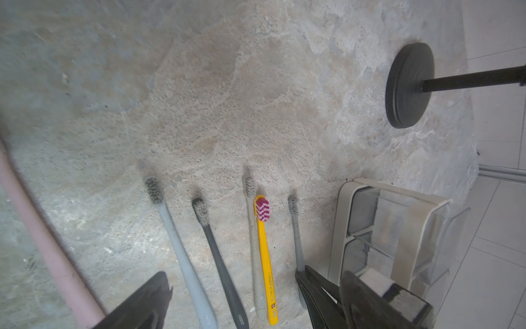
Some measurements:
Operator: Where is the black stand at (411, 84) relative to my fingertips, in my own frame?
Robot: 22.6 cm right / 7.6 cm up / 22.8 cm forward
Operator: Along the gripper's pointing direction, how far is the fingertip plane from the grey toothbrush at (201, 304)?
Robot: ~4.6 cm
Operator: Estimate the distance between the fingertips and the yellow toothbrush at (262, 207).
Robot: ~8.6 cm
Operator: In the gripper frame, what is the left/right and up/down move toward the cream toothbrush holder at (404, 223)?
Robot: 16.1 cm right / 4.7 cm down
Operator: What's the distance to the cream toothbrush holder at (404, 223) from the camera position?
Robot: ~19.8 cm
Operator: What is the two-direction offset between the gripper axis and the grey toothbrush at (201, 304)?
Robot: 5.4 cm left / 10.5 cm down
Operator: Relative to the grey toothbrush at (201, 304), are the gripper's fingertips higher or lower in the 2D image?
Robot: higher
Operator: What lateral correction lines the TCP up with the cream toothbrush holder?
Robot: 16.1 cm right
